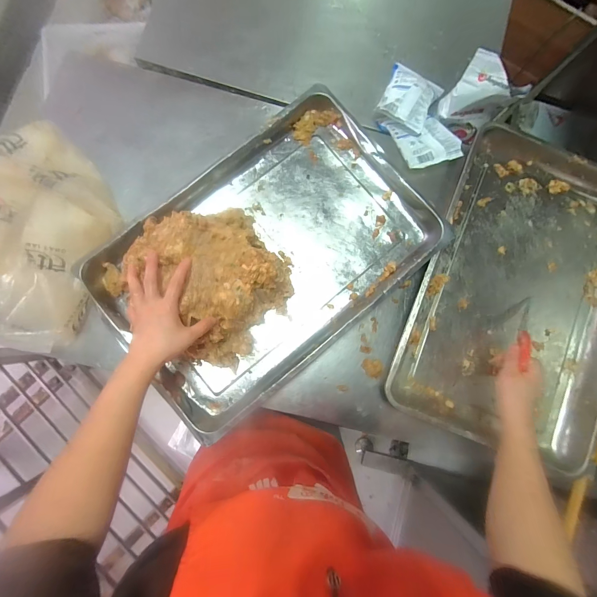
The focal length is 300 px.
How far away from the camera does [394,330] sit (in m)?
0.594

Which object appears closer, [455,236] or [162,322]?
[162,322]

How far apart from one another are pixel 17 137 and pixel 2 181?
9.2 centimetres

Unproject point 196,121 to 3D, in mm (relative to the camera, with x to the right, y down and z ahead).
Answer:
(-196, -342, 584)

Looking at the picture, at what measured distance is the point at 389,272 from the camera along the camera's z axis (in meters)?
0.577

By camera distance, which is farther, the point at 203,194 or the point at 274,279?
the point at 203,194

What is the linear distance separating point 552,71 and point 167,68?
5.059ft

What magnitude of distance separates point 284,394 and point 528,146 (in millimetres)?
690

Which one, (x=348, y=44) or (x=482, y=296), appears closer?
(x=482, y=296)

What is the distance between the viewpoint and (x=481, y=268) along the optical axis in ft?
2.002

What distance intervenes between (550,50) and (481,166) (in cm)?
112.3

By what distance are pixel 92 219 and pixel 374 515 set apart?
4.850ft

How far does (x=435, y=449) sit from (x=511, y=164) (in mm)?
1039

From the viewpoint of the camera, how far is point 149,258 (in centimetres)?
43.9

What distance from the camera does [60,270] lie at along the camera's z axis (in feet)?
1.693

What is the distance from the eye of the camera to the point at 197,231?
46.3 cm

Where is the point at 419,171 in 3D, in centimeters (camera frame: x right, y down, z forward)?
(24.7, -25.9, 61.9)

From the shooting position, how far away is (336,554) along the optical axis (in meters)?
0.212

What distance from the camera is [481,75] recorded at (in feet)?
1.791

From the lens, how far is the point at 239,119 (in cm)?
60.5

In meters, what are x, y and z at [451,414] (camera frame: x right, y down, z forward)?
(0.289, 0.218, 0.570)

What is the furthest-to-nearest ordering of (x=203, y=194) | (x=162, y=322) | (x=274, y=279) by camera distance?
(x=203, y=194) > (x=274, y=279) > (x=162, y=322)

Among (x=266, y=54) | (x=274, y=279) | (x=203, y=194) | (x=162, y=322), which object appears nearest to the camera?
(x=162, y=322)
